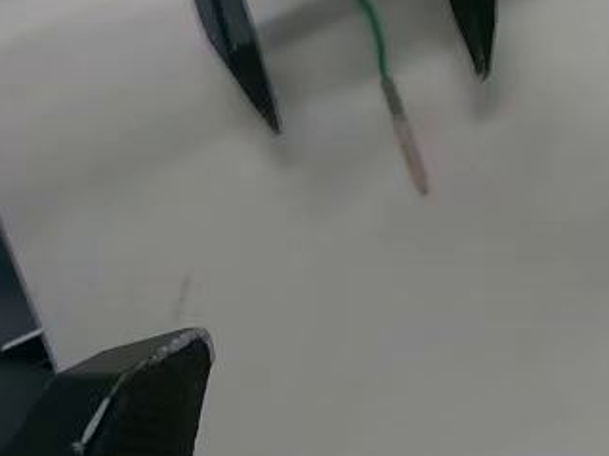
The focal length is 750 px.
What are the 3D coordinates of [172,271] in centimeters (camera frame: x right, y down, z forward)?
(-4.3, 1.5, 25.5)

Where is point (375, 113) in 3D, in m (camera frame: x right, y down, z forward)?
(0.027, -0.043, 0.289)

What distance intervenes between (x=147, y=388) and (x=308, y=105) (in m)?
0.223

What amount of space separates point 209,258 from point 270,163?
0.146ft

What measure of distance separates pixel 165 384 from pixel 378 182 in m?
0.191

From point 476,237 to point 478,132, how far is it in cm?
4.8

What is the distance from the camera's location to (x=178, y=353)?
3.66 inches

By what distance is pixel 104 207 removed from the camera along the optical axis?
0.901 feet

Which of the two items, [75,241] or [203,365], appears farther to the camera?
[75,241]

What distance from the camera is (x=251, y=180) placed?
275mm

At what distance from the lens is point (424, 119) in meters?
0.286

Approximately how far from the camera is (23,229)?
27.3cm

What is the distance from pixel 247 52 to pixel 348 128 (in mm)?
51

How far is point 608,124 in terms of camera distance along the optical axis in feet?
0.913

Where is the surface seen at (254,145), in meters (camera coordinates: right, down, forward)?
(-0.018, -0.030, 0.284)

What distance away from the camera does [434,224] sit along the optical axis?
25.7 cm

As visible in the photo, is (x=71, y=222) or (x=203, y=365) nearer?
(x=203, y=365)

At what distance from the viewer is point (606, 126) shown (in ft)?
0.913

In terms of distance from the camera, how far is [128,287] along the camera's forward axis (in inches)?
10.00
